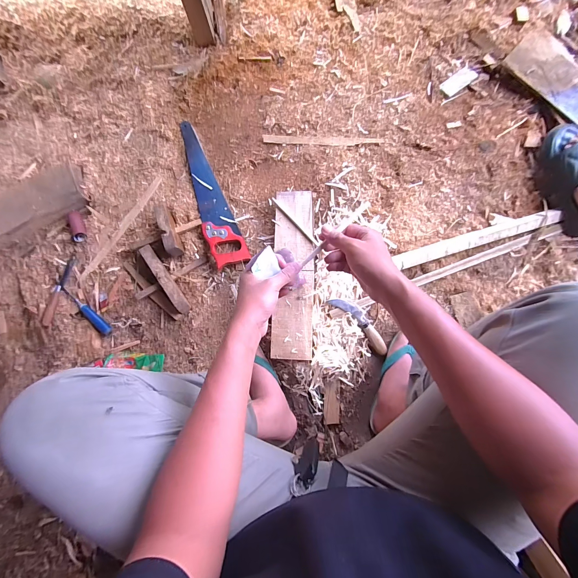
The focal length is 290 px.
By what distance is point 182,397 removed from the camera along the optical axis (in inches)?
16.79

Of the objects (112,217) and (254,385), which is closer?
(254,385)

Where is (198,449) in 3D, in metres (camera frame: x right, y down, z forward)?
(-0.103, 0.182, 0.331)

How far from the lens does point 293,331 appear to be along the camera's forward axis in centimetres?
67.8

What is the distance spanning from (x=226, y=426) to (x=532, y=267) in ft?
2.686

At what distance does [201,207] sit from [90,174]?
1.157ft

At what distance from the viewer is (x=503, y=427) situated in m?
0.289

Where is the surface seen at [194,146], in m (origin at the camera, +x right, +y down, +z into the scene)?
(-0.268, -0.403, 0.819)

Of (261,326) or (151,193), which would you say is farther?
(151,193)

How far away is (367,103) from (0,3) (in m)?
1.112

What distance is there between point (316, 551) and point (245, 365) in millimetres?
206

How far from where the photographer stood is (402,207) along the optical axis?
73.6 centimetres

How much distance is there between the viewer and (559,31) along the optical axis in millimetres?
787

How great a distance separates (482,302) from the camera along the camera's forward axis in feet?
2.324

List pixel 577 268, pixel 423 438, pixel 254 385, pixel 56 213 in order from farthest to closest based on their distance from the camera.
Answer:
pixel 56 213, pixel 577 268, pixel 254 385, pixel 423 438

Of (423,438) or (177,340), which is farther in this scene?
(177,340)

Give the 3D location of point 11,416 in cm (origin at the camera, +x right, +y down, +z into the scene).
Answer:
(-29.9, 13.8, 31.4)

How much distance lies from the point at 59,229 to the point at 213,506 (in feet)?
2.829

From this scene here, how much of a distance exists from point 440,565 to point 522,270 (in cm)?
74.5

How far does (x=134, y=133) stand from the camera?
2.781 ft

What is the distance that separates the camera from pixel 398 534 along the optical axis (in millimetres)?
253

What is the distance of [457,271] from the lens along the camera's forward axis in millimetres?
728

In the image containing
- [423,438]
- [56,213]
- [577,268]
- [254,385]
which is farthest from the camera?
[56,213]
